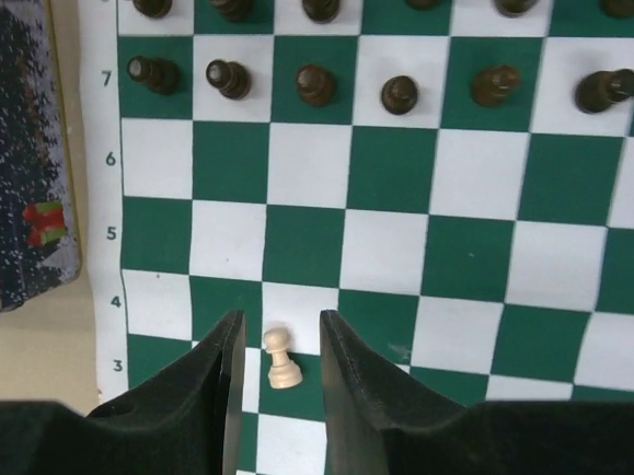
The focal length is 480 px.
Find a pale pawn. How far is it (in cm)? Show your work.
Position in the image: (286, 377)
Edges: (273, 328), (288, 388)
Size in the image = √((288 - 273)² + (388 - 328)²) = 62 px
Real size ≈ 2.9 cm
Distance from the camera = focal length × real size / size in the image = 480 × 2.9 / 62 = 22.5 cm
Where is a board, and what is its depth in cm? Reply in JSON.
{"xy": [511, 234], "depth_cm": 20.7}
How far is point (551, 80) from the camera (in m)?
0.191
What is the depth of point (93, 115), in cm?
22.8
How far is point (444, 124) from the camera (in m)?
0.202
